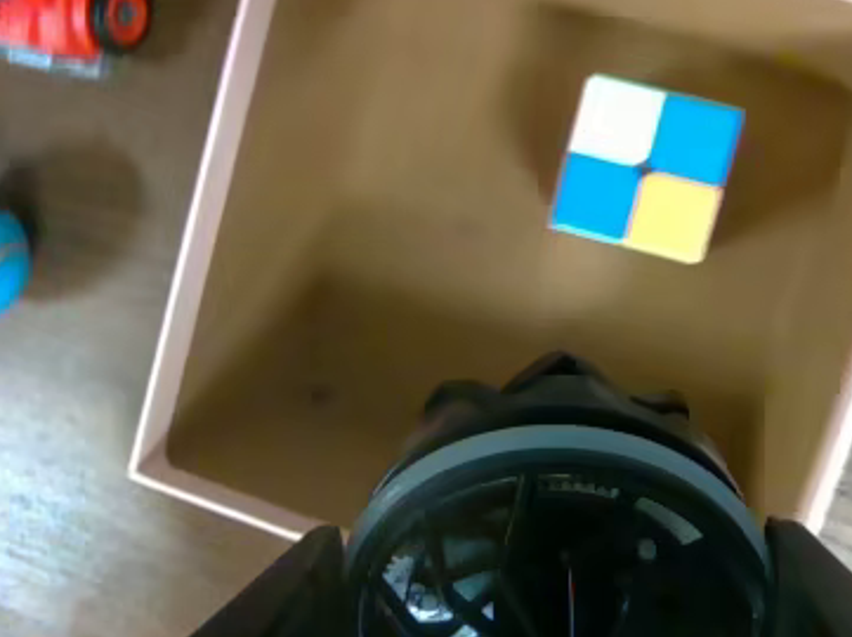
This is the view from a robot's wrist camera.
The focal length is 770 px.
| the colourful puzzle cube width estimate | 5.0 cm |
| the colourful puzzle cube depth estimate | 24.3 cm |
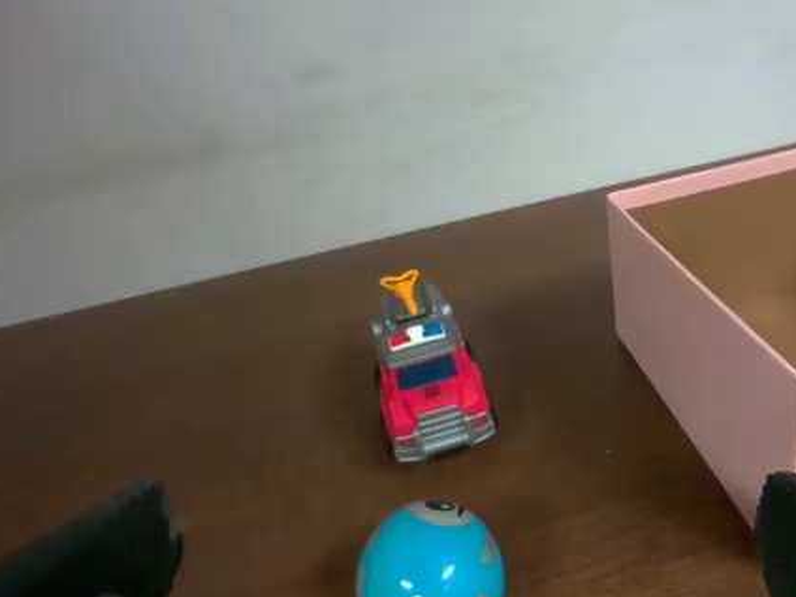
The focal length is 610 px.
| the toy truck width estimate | 5.6 cm |
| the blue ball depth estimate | 22.8 cm |
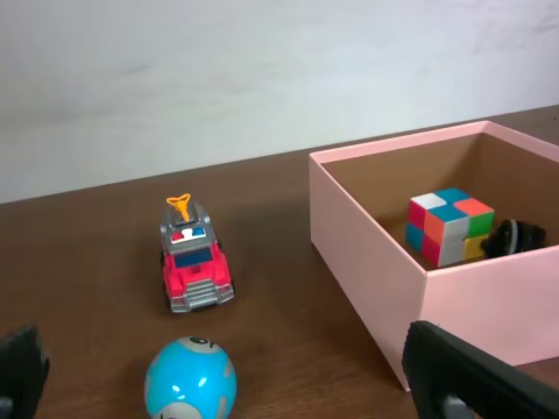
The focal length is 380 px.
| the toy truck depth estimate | 32.7 cm |
